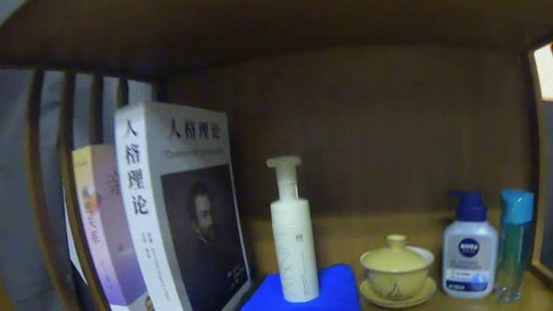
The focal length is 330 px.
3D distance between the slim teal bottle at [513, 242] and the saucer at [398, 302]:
0.143 m.
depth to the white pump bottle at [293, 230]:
0.332 m.
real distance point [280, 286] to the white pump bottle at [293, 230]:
0.095 m.
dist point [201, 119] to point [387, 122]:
0.228 m.
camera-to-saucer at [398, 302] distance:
0.278 m.
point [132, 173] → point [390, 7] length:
0.297 m.
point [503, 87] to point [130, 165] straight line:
0.438 m.
